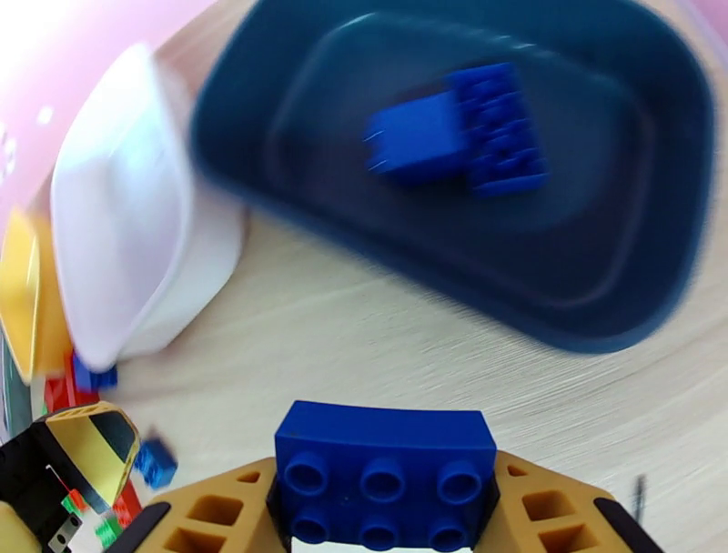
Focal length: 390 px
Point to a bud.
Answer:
I'd need a view that shows the bud, and this one doesn't.
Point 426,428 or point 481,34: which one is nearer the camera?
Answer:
Point 426,428 is closer to the camera.
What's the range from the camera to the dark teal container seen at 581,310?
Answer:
About 160mm.
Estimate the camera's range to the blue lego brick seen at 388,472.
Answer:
The depth is 69mm.
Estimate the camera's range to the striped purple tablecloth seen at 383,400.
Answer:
There isn't a striped purple tablecloth in this view.
